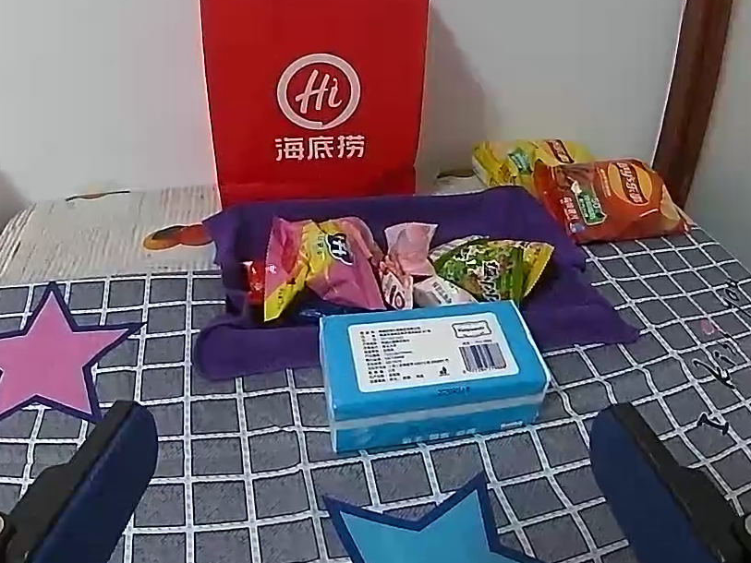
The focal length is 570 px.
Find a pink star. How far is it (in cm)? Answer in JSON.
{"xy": [42, 365], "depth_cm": 43.1}
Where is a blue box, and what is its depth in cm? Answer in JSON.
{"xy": [442, 369], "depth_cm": 38.3}
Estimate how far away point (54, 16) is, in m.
0.54
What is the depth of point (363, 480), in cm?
36.6
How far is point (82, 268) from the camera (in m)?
0.55
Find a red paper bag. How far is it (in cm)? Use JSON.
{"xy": [314, 57], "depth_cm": 53.4}
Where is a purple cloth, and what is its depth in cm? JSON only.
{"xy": [565, 311], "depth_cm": 47.3}
